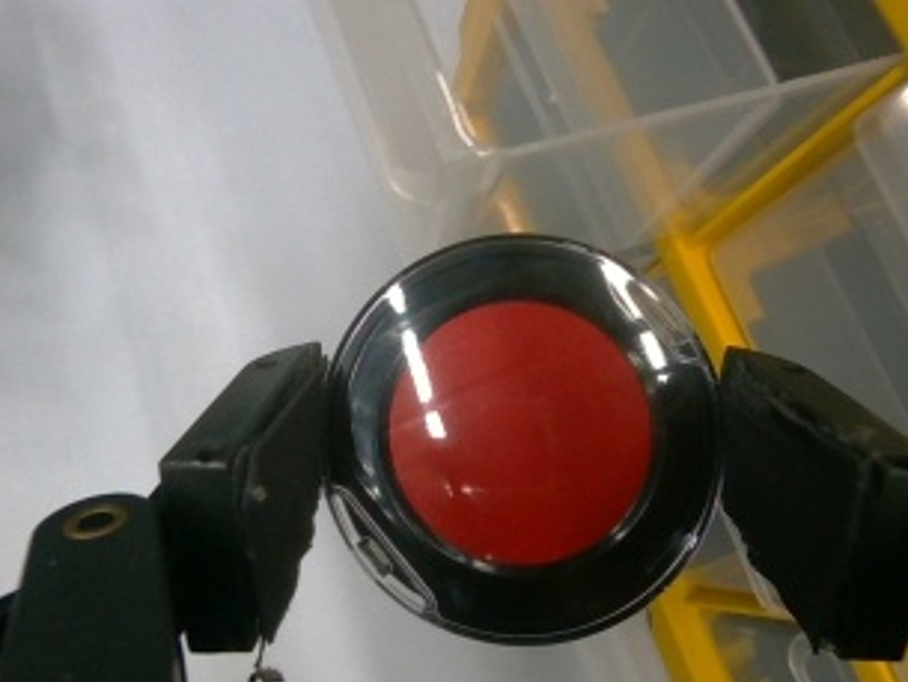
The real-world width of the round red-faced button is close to 0.033 meters.
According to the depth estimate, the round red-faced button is 0.083 meters from the camera.
